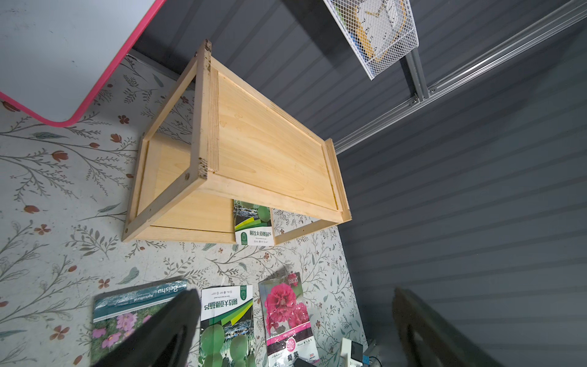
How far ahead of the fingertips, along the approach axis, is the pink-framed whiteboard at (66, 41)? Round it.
The pink-framed whiteboard is 0.20 m ahead.
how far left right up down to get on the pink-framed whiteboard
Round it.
0.25 m to the left and 0.12 m up to line up with the pink-framed whiteboard.
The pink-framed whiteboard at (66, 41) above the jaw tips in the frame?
Yes.
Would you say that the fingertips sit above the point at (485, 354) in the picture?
Yes.
